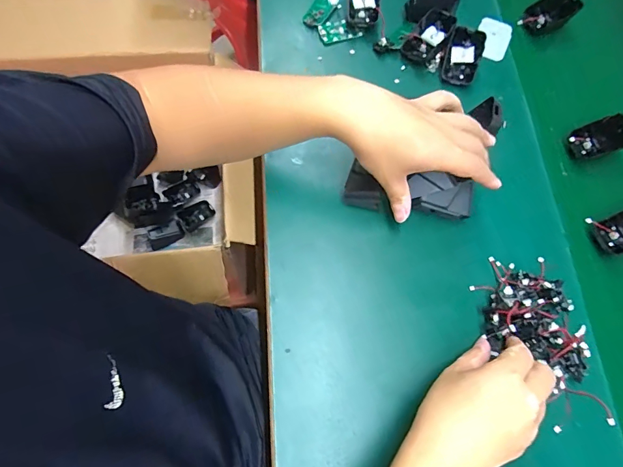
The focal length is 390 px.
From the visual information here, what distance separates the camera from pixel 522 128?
0.51 metres

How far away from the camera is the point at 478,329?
0.41m

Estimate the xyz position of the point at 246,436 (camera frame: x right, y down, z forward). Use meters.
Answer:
(-0.070, 0.218, 0.422)

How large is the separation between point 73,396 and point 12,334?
0.06 metres

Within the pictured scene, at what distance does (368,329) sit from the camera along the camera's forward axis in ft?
1.33

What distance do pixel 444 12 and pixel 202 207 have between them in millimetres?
538

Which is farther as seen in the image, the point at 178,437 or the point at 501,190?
the point at 501,190

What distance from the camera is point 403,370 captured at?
0.39m

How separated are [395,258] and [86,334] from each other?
1.000ft

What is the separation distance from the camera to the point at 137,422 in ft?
0.98

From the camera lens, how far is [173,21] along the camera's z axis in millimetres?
706

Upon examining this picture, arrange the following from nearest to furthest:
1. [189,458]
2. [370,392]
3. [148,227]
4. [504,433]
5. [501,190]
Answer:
[504,433] → [189,458] → [370,392] → [501,190] → [148,227]

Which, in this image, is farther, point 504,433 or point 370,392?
point 370,392

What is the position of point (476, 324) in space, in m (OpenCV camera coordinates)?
(0.172, 0.095, 0.410)

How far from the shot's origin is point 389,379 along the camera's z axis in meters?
0.39

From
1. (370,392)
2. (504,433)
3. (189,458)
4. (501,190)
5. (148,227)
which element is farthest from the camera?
(148,227)

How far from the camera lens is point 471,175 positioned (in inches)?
14.80

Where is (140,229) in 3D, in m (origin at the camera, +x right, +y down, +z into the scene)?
(-0.340, -0.007, 0.780)

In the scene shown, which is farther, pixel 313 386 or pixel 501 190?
pixel 501 190

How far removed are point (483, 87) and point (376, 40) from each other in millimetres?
151

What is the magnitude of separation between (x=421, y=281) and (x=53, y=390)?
0.34 m

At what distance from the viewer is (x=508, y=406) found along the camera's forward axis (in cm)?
31.5

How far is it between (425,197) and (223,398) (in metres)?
0.30
